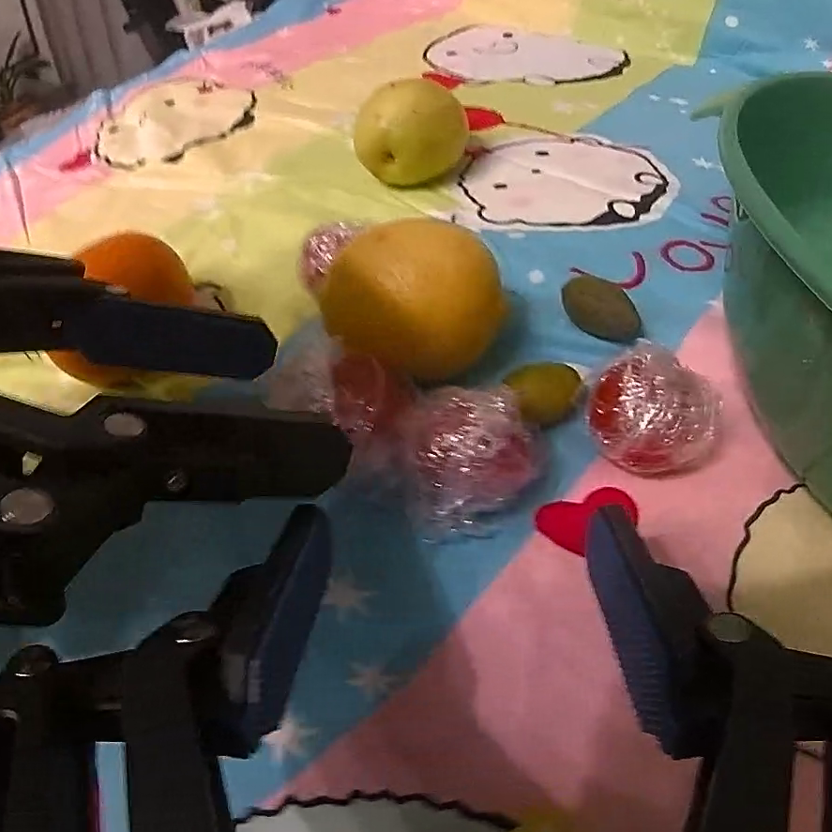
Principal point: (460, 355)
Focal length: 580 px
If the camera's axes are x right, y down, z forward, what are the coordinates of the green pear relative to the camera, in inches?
-0.8, -4.3, 10.0
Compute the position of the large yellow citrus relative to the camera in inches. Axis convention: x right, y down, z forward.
-0.5, -0.8, 6.4
